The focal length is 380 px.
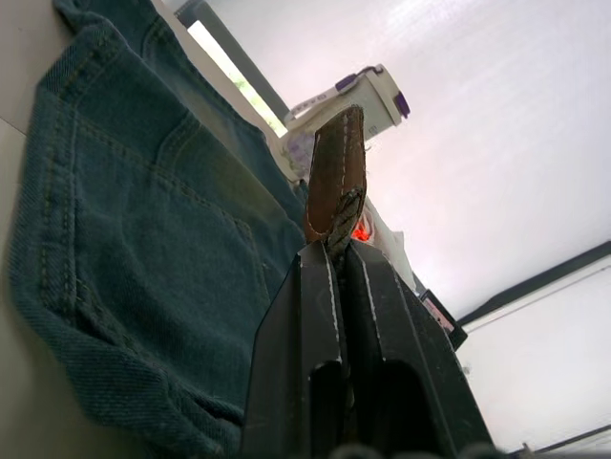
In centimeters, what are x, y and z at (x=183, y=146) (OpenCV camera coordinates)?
(-8.4, -6.1, 26.4)

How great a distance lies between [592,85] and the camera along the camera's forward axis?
2.947ft

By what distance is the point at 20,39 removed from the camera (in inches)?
7.65

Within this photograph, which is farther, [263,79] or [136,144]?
[263,79]

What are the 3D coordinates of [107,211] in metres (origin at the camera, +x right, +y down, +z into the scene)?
(-0.090, -0.010, 0.173)

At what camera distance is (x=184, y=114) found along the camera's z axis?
0.264 meters

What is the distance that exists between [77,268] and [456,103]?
918 millimetres

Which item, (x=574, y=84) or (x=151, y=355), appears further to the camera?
(x=574, y=84)

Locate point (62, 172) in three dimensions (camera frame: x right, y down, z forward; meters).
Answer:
(-0.105, -0.027, 0.162)

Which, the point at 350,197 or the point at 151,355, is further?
the point at 151,355

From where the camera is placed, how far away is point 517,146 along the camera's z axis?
98.1cm

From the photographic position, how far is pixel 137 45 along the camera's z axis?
29.8 cm

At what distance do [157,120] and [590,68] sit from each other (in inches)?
40.97

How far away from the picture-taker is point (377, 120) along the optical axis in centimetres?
50.8

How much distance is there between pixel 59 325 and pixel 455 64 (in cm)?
90.2

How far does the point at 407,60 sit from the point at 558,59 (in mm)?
363

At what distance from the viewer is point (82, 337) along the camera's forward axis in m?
0.124

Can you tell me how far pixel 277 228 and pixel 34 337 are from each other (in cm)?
23.6

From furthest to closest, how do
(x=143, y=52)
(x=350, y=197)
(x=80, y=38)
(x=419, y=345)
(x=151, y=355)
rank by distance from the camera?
(x=143, y=52)
(x=80, y=38)
(x=151, y=355)
(x=350, y=197)
(x=419, y=345)

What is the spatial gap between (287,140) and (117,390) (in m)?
0.436

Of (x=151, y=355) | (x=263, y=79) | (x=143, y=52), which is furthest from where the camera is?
(x=263, y=79)

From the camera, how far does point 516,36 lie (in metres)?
0.793

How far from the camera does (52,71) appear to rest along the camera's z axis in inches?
7.52
